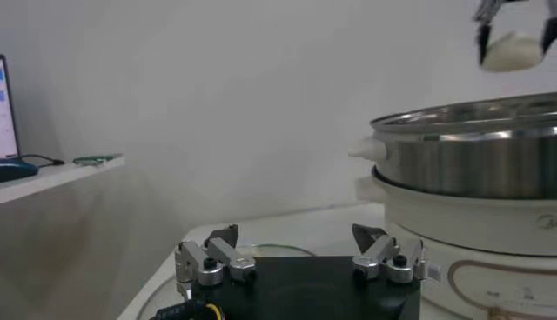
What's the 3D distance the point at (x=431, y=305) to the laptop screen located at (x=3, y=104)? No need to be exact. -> About 89 cm
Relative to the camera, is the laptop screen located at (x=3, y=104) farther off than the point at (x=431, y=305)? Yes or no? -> Yes
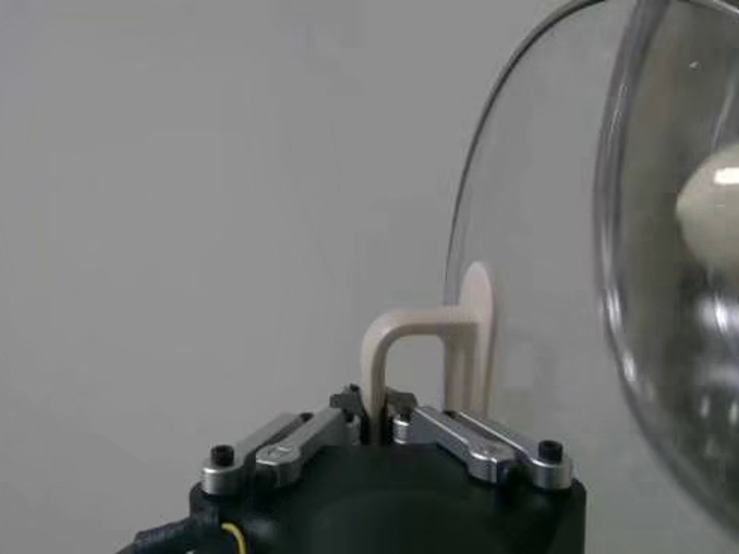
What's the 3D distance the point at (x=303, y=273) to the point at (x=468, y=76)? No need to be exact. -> About 27 cm
